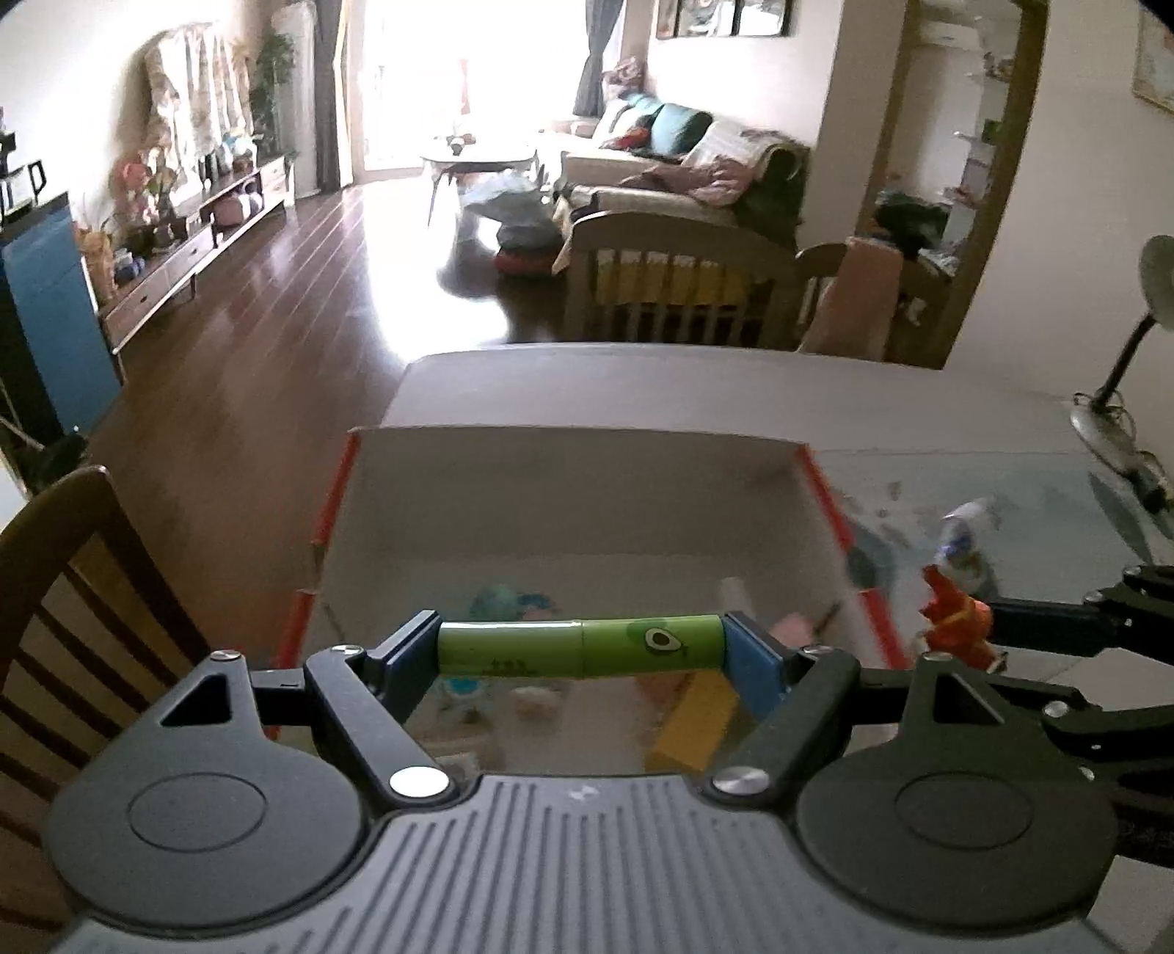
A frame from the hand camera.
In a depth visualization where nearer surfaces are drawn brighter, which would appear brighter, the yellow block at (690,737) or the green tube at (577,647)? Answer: the green tube
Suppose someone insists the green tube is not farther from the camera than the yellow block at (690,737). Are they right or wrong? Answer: right
